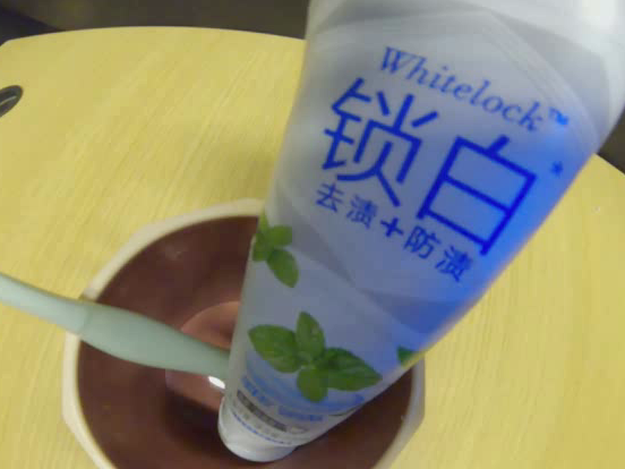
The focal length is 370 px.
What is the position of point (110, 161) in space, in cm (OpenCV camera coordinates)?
(-12.8, -5.9, 20.7)

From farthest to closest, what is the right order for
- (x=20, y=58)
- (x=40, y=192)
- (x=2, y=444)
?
(x=20, y=58)
(x=40, y=192)
(x=2, y=444)

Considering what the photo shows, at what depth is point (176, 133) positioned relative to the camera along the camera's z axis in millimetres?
223

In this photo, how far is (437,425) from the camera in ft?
0.550

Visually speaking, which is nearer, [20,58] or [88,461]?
[88,461]

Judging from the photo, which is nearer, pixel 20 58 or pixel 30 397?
pixel 30 397

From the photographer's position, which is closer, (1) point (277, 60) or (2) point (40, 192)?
(2) point (40, 192)

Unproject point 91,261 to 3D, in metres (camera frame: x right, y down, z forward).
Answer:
(-0.123, 0.014, 0.176)

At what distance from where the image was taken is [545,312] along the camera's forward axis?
211mm

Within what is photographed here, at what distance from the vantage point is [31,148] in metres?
0.204

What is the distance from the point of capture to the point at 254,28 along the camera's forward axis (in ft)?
0.962

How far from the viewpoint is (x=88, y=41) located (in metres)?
0.273

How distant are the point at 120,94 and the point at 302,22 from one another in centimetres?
17.5

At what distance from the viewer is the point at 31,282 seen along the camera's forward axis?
0.167m

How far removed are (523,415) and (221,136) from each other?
284 millimetres

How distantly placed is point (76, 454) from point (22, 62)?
0.422 m

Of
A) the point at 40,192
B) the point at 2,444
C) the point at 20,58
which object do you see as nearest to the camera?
the point at 2,444

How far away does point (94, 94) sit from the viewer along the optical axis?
23.4cm

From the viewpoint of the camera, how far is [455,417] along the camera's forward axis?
6.74 inches

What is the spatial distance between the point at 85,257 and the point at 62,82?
0.676 ft

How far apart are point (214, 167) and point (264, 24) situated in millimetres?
195

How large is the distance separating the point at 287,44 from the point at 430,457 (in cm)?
36.5

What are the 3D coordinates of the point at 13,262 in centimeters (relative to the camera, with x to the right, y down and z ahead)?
(-18.1, 1.2, 16.6)
